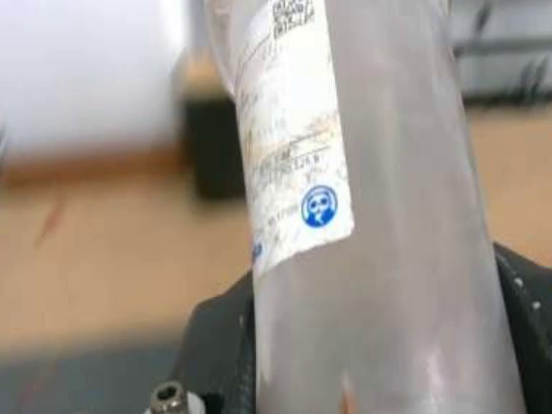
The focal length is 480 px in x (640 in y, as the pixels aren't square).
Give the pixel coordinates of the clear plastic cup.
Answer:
[359,213]

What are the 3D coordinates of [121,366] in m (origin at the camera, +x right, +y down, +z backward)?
(-0.091, 0.072, -0.293)

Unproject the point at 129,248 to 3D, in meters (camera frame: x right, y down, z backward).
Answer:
(-0.115, 0.026, -0.395)

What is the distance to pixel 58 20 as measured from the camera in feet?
1.326

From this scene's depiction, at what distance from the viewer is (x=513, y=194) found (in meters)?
0.418

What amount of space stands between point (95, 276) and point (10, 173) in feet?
0.454

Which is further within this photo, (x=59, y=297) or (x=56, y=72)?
(x=56, y=72)

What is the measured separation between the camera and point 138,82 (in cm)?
42.9

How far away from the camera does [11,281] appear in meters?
0.372

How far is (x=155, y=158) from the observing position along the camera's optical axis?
17.91 inches

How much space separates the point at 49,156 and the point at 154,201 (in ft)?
0.302

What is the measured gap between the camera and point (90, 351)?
30.6 cm

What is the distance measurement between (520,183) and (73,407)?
396 mm

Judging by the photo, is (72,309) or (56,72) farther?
(56,72)

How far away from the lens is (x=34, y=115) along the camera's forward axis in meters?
0.429

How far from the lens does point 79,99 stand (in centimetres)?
42.8

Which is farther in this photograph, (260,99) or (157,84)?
(157,84)

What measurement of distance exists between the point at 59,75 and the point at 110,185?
79 mm
